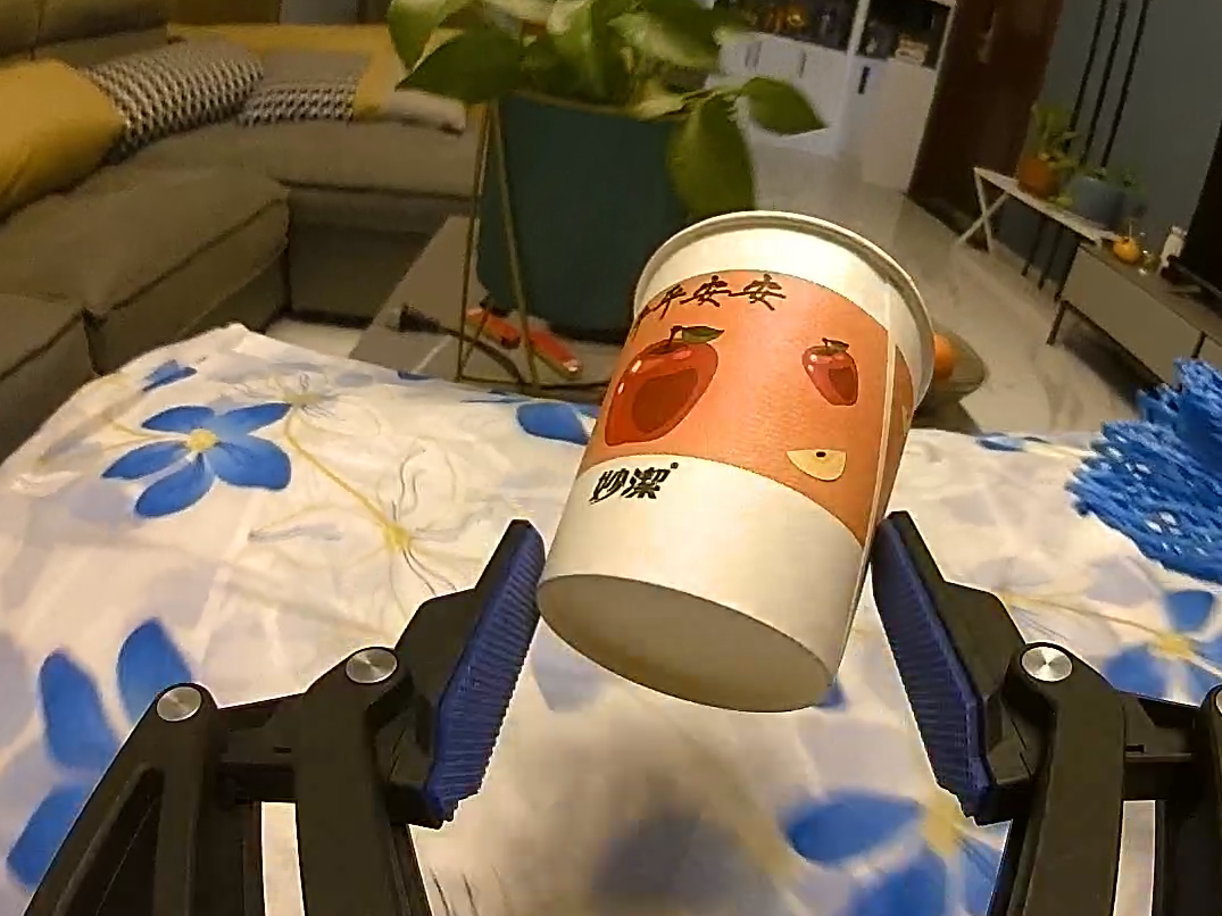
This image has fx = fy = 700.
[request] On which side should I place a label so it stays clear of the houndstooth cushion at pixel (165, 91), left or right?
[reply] Right
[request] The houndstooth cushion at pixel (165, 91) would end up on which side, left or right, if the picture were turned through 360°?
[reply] Left
